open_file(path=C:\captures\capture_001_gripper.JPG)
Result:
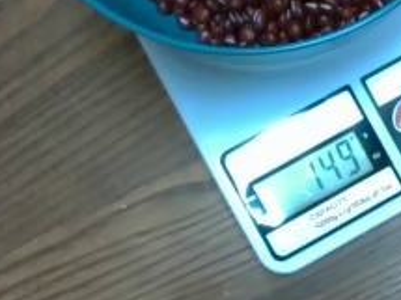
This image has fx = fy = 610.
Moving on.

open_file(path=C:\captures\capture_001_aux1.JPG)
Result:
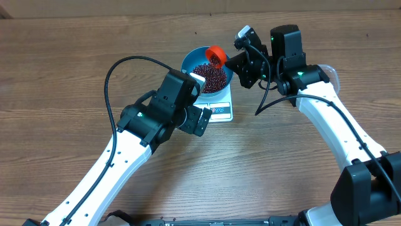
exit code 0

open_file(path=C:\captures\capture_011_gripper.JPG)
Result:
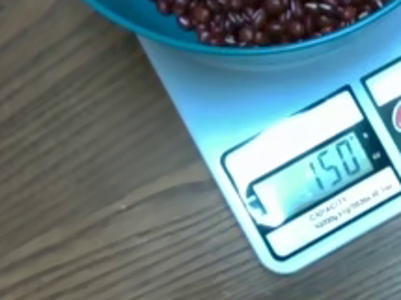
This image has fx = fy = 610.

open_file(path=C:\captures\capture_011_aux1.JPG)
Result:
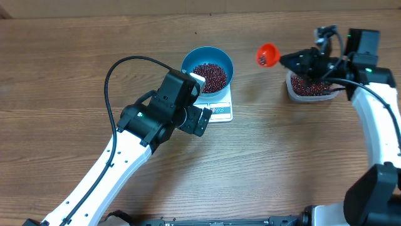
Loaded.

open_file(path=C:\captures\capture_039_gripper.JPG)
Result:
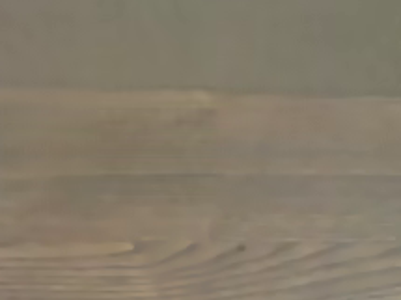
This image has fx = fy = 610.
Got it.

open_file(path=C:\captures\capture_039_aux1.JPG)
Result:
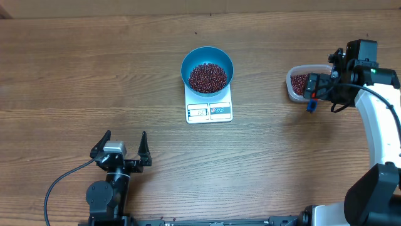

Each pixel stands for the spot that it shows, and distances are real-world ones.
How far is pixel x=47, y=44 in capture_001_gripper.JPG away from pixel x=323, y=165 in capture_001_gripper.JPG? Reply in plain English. My estimate is 153 mm.
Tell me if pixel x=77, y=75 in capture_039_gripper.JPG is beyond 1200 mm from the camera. no
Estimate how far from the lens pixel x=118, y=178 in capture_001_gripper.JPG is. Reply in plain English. 309 mm, roughly.
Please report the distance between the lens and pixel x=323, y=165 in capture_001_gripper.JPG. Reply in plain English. Estimated at 271 mm.
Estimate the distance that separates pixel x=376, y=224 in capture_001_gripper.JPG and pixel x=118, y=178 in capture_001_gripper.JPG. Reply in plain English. My estimate is 126 mm.
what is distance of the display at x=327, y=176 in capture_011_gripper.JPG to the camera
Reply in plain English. Roughly 270 mm.
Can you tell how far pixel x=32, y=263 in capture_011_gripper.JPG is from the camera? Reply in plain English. Approximately 311 mm.
